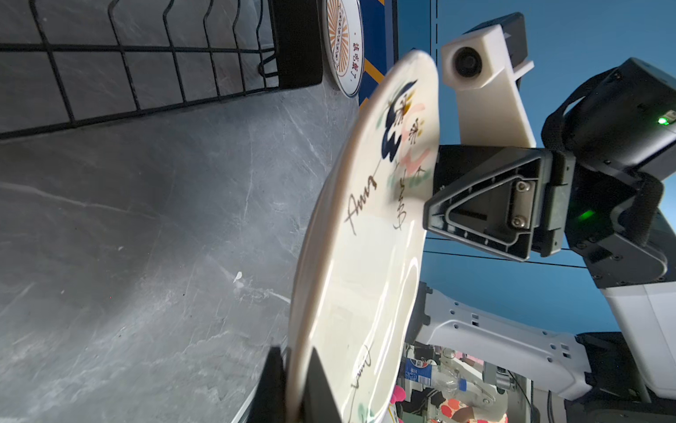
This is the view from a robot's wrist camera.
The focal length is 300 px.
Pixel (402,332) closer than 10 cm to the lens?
no
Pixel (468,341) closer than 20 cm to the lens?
no
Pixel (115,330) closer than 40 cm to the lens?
yes
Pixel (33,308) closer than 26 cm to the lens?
yes
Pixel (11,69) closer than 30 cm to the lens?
yes
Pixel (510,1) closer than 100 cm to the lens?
yes
